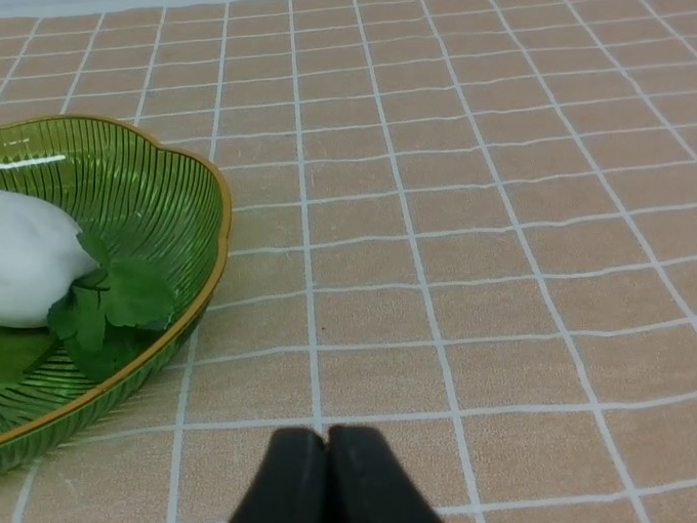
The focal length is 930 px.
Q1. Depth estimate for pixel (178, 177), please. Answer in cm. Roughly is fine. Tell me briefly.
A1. Looking through the camera, pixel (178, 177) is about 42 cm away.

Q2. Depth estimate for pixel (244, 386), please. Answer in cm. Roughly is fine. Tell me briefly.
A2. Looking through the camera, pixel (244, 386) is about 35 cm away.

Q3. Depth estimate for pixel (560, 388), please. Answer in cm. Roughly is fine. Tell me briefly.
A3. Looking through the camera, pixel (560, 388) is about 34 cm away.

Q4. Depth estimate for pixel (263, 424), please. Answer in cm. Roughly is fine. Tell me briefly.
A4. Looking through the camera, pixel (263, 424) is about 33 cm away.

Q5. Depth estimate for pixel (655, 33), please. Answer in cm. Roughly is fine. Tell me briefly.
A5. Looking through the camera, pixel (655, 33) is about 62 cm away.

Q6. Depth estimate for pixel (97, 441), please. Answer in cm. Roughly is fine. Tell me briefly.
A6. Looking through the camera, pixel (97, 441) is about 32 cm away.

